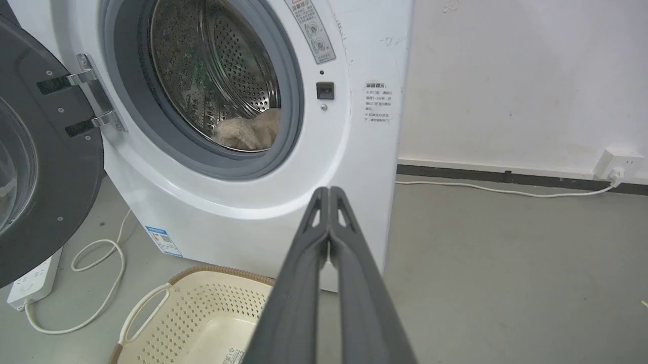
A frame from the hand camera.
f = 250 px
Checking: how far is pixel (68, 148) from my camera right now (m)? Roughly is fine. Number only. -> 0.40
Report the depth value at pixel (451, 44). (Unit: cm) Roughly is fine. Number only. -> 67
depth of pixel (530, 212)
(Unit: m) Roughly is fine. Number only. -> 0.74
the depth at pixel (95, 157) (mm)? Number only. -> 431
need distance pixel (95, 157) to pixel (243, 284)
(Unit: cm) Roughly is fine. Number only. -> 36
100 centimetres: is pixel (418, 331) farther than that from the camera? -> No.
